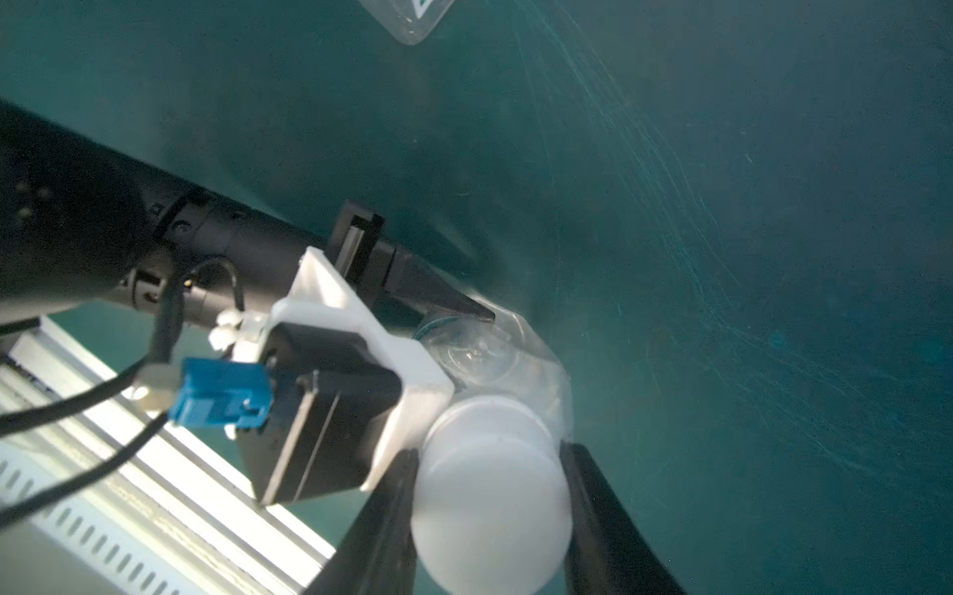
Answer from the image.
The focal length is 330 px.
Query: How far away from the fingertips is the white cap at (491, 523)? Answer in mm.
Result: 15mm
